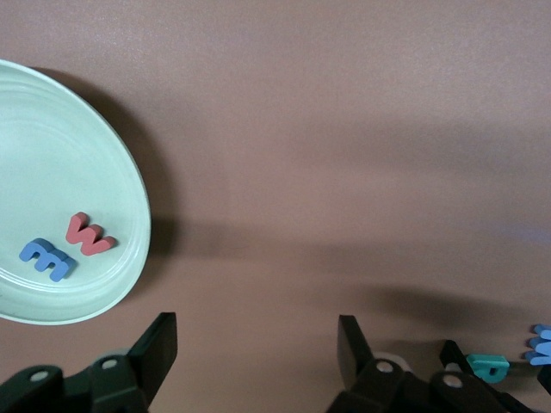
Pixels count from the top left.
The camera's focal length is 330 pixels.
- How far apart, point to point, are the point at (535, 241) and the point at (510, 103) in millimetres? Digits only.
= 113
- Camera distance of the point at (535, 241) in millimetres? Digits only.
= 261
- i need the depth for the point at (419, 127)
In millimetres, please. Digits only.
= 235
- If I'm looking through this camera, how far away is the point at (62, 19) in millimetres? Digits only.
= 218
- Find the real distance, not the image one, between the point at (419, 127) and the point at (153, 334). In millimetres, please. Digits only.
= 211
